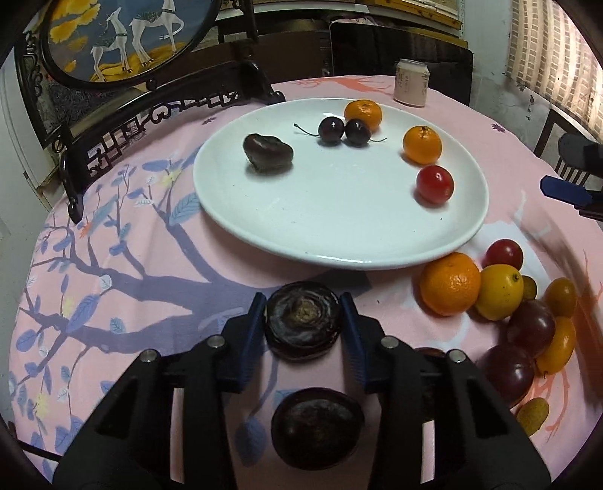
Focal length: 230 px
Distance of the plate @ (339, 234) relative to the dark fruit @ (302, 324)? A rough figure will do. 3 inches
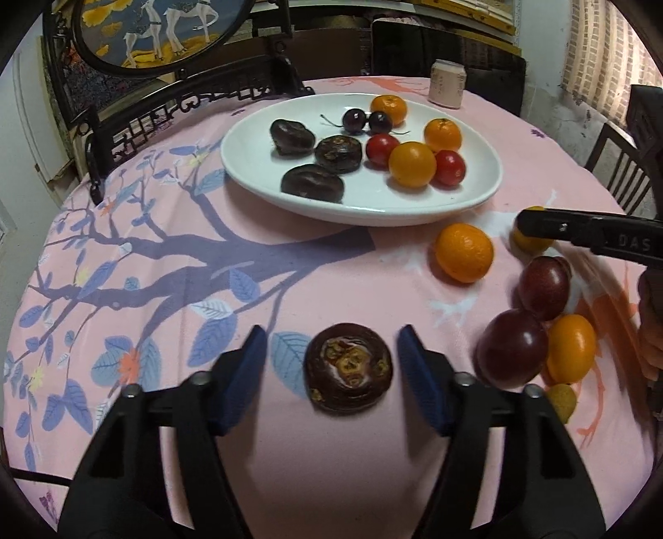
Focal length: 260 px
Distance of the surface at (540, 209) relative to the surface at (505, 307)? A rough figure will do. 3 inches
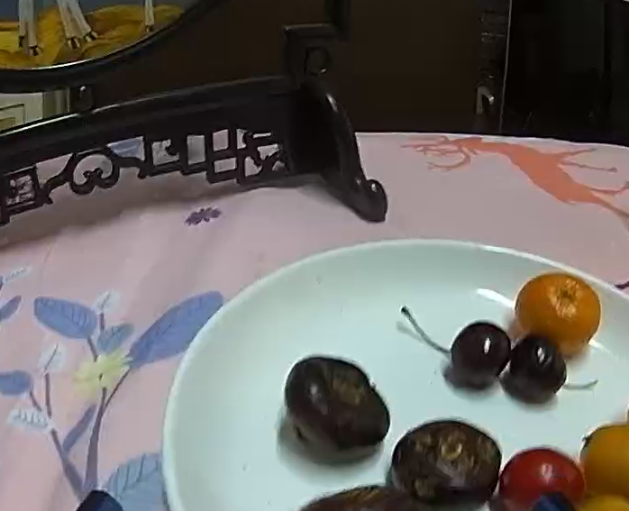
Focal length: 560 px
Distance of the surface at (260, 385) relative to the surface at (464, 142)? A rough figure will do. 16 inches
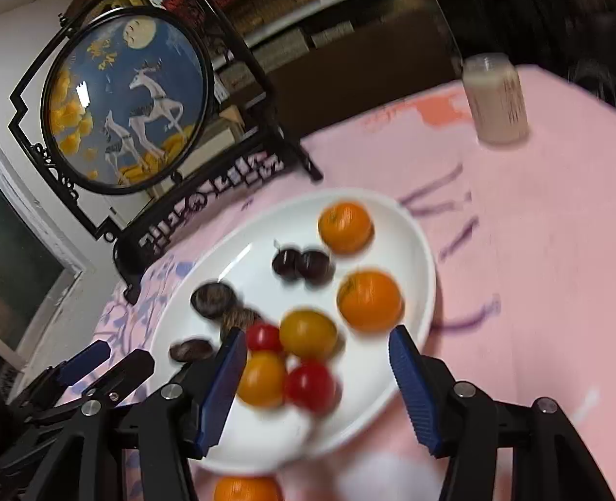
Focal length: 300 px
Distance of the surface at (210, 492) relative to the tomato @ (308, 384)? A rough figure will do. 5 inches
